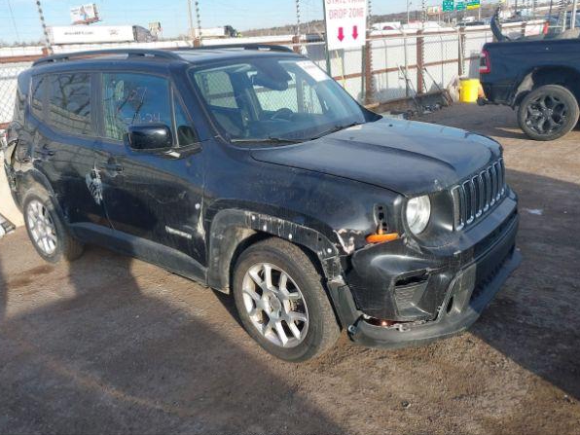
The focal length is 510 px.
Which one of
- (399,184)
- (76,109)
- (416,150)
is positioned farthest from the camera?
(76,109)

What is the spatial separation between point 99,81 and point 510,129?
840 centimetres

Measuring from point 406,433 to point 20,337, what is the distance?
2954mm

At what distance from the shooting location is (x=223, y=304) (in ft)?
13.6

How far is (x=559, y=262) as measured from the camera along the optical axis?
4.39 meters

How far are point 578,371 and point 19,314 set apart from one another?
13.7 ft

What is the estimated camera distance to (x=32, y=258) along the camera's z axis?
553 centimetres

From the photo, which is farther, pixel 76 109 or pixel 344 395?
pixel 76 109

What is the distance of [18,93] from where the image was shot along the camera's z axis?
16.9ft

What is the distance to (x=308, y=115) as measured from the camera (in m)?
3.96

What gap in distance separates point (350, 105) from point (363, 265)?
207 centimetres

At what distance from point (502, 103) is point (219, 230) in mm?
7335

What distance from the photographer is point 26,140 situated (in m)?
4.98

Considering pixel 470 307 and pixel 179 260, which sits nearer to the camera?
pixel 470 307

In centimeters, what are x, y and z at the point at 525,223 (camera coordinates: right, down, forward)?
(247, 6, 532)

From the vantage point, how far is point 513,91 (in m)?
8.74

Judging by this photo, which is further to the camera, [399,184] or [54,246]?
[54,246]

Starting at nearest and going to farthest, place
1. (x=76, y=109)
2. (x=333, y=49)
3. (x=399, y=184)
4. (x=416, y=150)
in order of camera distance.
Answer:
(x=399, y=184) < (x=416, y=150) < (x=76, y=109) < (x=333, y=49)

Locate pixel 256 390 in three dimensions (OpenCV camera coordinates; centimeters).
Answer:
(-20, 105, 307)

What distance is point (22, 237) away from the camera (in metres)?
6.22

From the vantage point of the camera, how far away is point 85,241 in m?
4.73

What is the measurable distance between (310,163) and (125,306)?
222 centimetres

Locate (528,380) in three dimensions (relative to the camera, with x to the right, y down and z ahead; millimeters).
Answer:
(1407, 957, 2987)
